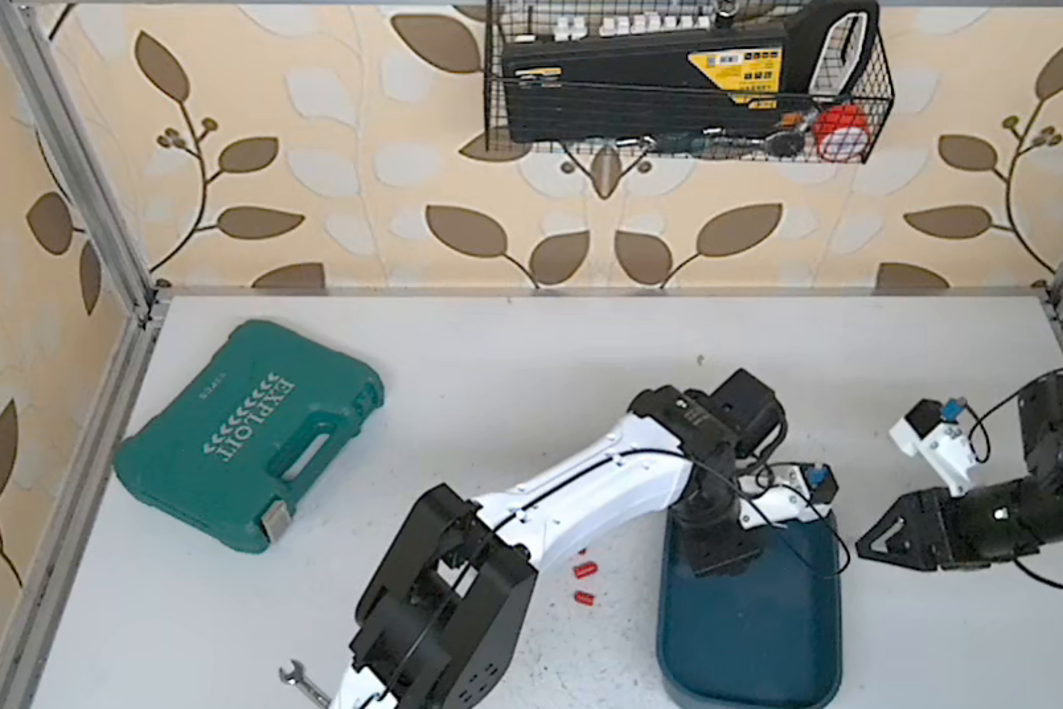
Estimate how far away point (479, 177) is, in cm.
112.7
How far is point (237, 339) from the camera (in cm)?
113.4
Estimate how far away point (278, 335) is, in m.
1.15
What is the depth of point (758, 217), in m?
1.18
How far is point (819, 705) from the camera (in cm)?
83.6
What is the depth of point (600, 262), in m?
1.24
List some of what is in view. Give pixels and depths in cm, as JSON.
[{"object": "black yellow tool case", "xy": [622, 89], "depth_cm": 84.8}, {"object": "red round tape measure", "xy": [842, 132], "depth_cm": 88.1}]
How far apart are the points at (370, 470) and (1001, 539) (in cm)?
63.2
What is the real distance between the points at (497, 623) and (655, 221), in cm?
71.2
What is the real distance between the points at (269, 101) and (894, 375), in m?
0.80
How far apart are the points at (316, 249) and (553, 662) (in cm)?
59.5
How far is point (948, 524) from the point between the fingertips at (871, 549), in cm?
10.6
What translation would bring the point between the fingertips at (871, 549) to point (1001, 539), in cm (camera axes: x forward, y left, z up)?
-11.1, -6.7, 2.7
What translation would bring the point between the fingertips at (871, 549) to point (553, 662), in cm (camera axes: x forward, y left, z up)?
2.7, 29.3, -11.1
